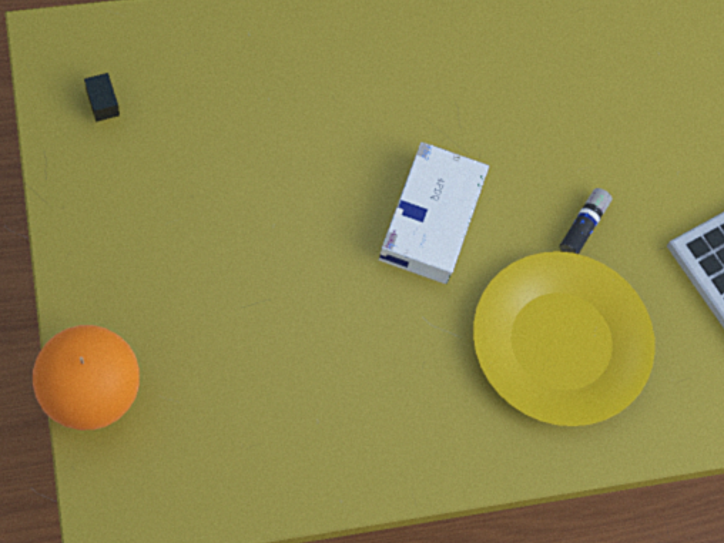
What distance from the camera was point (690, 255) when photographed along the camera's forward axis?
125.0 centimetres

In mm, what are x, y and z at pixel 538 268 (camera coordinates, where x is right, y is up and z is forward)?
(152, 2, 1233)

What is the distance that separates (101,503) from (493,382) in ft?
1.096

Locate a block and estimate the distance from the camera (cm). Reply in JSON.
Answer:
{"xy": [101, 97], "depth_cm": 124.3}

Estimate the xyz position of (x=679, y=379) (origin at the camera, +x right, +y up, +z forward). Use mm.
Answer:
(271, -92, 1221)

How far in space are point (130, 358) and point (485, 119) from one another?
401 mm

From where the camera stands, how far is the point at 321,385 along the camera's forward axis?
1.188 m

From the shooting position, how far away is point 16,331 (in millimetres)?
1909

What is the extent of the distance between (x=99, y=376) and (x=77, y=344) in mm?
32

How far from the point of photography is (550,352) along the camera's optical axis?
121.4 cm

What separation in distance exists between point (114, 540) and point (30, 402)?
2.591 feet

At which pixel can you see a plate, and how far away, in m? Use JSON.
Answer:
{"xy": [563, 338], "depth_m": 1.220}

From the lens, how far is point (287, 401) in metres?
1.180

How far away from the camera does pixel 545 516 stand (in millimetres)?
1886

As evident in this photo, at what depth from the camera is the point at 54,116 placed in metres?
1.255

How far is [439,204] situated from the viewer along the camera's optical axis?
1228 millimetres

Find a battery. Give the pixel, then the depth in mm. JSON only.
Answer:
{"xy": [586, 221], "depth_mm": 1248}
